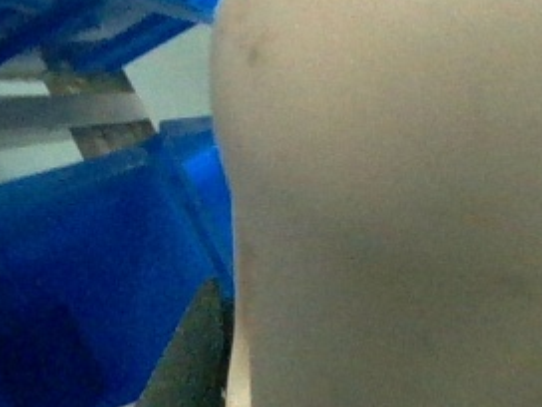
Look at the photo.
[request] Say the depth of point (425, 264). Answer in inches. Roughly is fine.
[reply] approx. 2 inches
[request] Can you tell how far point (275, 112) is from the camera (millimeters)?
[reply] approx. 60 millimeters
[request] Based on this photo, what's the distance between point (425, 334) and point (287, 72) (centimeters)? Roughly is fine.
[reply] approx. 2 centimeters
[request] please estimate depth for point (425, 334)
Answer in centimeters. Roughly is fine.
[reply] approx. 6 centimeters
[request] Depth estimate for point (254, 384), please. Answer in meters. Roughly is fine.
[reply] approx. 0.07 meters
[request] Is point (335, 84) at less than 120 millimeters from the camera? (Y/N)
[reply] Y
